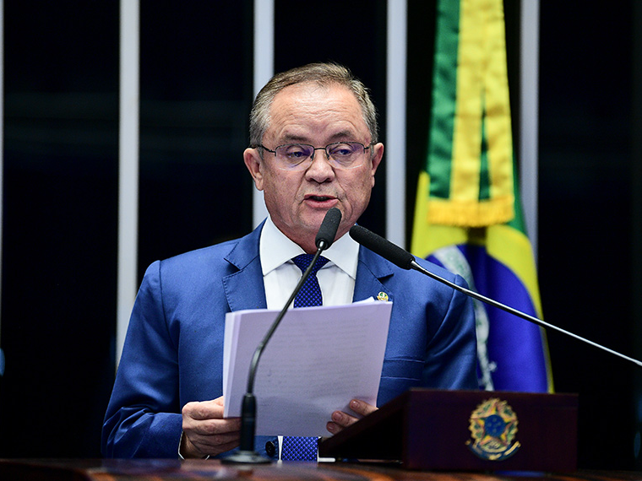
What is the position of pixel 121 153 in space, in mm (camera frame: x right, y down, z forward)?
(-704, -308, 5956)

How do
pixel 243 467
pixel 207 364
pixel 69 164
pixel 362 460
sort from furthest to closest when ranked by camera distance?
pixel 69 164, pixel 207 364, pixel 362 460, pixel 243 467

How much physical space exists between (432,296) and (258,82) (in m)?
1.91

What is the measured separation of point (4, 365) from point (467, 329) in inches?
78.5

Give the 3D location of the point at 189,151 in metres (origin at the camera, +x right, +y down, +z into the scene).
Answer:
(-0.46, -0.32, 5.98)

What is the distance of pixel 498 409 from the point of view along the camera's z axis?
2.59m

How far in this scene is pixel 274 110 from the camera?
4.36 m

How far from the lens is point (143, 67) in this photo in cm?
600

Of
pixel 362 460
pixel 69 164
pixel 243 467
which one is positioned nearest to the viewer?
pixel 243 467

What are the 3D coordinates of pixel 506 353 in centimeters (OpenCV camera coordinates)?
(63, 38, 577)

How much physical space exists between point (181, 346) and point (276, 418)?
1.00 m

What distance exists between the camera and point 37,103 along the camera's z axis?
19.1ft

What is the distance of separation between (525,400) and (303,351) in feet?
1.65

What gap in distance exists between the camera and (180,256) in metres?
4.50

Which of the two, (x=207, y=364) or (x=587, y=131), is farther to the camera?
(x=587, y=131)

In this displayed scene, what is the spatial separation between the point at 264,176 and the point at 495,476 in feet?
6.70

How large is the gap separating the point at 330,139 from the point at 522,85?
2139mm

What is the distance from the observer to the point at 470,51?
231 inches

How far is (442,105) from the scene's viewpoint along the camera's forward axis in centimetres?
589

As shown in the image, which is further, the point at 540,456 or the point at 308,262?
the point at 308,262

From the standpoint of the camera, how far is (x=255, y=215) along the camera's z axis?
5998 millimetres

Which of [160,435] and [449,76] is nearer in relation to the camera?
[160,435]

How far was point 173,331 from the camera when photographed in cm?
417
